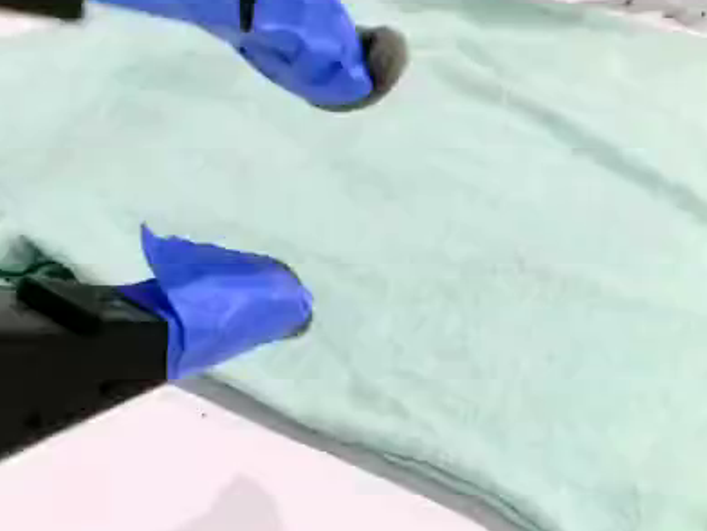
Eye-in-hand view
[request] Is point (628, 443) less than 20 centimetres out from the lens?
[reply] no
[request] Is point (686, 371) less than 60 centimetres out from the lens?
[reply] yes
[request] Is point (399, 452) less than 60 centimetres out from the lens?
[reply] yes
[request] Is point (619, 371) less than 12 centimetres out from the lens?
[reply] no
[request] Is point (576, 327) less than 18 centimetres out from the lens?
[reply] no
[request] Is point (424, 436) less than 50 centimetres out from the lens?
[reply] yes
